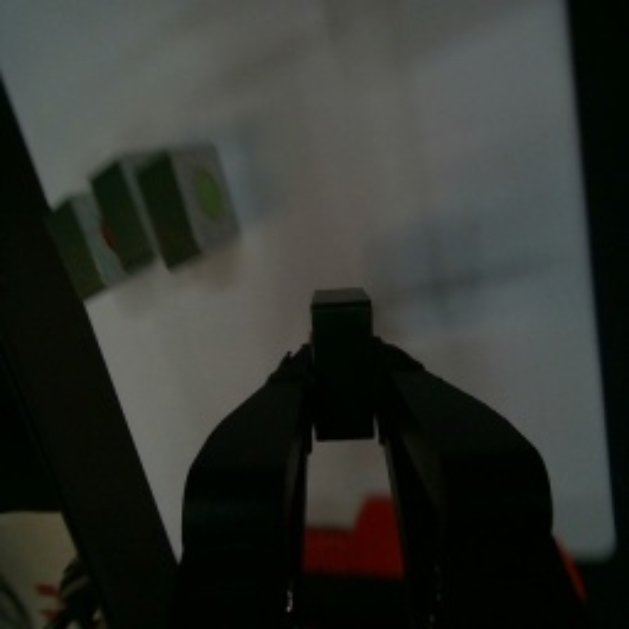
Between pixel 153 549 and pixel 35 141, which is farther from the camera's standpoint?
pixel 153 549

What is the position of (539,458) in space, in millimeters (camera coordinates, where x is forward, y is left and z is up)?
(74, -43, -21)

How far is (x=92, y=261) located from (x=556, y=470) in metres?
0.250

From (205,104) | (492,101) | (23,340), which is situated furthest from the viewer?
(23,340)

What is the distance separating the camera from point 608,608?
0.208 metres

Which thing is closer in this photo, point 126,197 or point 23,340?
point 126,197

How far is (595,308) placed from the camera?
169 millimetres

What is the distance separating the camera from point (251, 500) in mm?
71

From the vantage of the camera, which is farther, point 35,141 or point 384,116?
point 35,141

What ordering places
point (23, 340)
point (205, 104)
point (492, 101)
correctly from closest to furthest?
point (492, 101) → point (205, 104) → point (23, 340)

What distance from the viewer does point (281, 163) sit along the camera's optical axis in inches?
7.52

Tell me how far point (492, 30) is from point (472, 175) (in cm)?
4.2

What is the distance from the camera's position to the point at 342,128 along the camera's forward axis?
178mm

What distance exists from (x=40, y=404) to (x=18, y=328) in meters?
0.048

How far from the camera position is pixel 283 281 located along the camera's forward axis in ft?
0.679

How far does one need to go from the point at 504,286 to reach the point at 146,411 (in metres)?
0.230

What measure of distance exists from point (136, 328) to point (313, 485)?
135 mm

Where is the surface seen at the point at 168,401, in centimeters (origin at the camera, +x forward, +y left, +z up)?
(25.4, 9.9, -4.3)

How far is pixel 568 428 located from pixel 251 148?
18.8 cm

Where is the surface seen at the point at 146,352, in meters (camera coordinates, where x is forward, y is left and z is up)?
(0.249, 0.111, -0.018)

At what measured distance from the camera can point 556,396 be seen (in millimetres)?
184

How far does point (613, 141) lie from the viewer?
152 millimetres

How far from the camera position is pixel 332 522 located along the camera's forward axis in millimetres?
244
